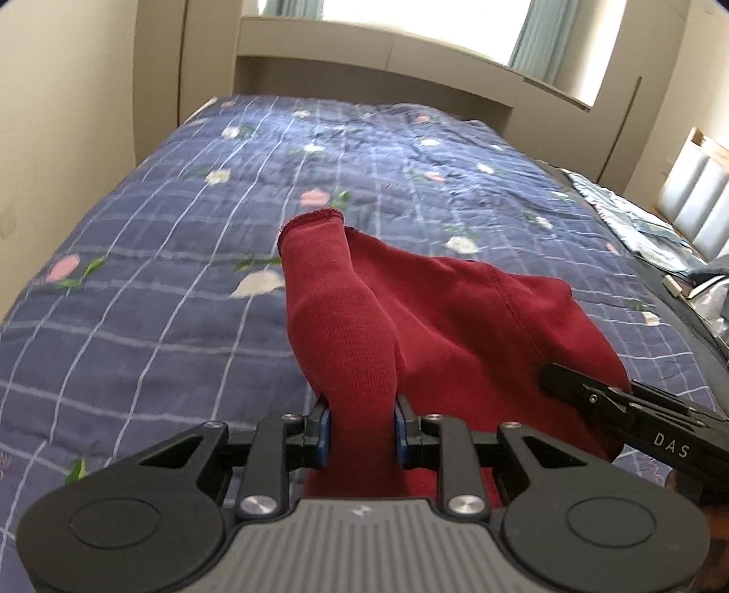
**Who's farther from the camera here, the point at (120,290) or the blue quilted bed at (167,252)? Format: JSON**
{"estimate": "blue quilted bed at (167,252)"}

**The point at (520,245) and the point at (176,109): how much farther off is the second one, in centimeters? Format: JSON**
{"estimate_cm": 87.1}

**How far would I have to move to get from the point at (120,290) to the blue quilted bed at (167,252) in a straight line, in centimeters? Format: JSON**
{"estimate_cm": 7.6}

